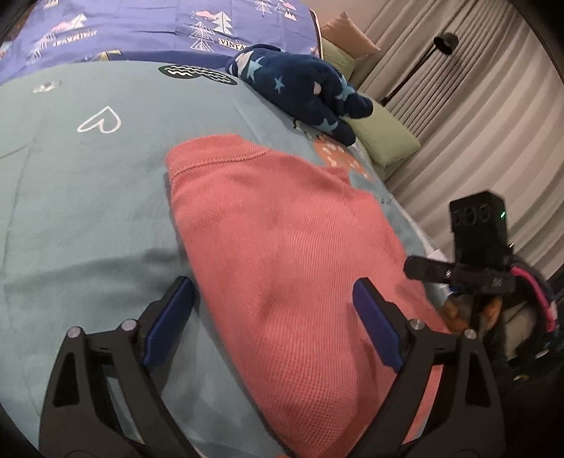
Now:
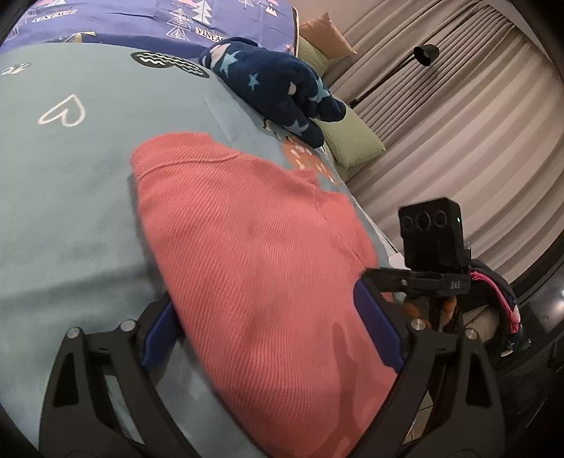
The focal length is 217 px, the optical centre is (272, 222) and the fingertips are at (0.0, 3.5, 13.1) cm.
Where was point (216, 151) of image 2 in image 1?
[245, 150]
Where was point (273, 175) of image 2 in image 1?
[302, 171]
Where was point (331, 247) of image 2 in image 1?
[358, 240]
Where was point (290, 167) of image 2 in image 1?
[321, 163]
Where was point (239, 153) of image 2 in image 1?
[268, 150]
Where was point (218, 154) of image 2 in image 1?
[247, 152]
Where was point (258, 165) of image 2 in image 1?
[287, 161]
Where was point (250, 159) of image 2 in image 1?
[279, 155]
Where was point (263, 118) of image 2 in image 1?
[292, 119]
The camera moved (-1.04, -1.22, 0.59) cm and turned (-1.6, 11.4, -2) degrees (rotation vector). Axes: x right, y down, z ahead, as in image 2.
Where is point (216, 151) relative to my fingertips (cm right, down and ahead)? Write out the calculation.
Same point in image 1: (245, 150)
Lens distortion: too large to triangulate
Depth by eye ≈ 13.4 cm
Right of the camera ≈ -3.7 cm
Down from the camera ≈ -4.7 cm
From the fingertips = (right, down, depth) - fingertips = (-3.7, -4.7, 13.4) - (0.0, 3.5, 13.1) = (-3.7, -8.2, 0.3) cm
Between the fingers? no
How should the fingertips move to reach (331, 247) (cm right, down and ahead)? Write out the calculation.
Same point in image 1: (358, 240)
Lens distortion: too large to triangulate
Depth by eye ≈ 16.6 cm
Right of the camera ≈ 4.7 cm
Down from the camera ≈ 1.9 cm
From the fingertips = (right, down, depth) - fingertips = (4.7, 1.9, 16.6) - (0.0, 3.5, 13.1) = (4.7, -1.6, 3.5) cm
Between the fingers? no
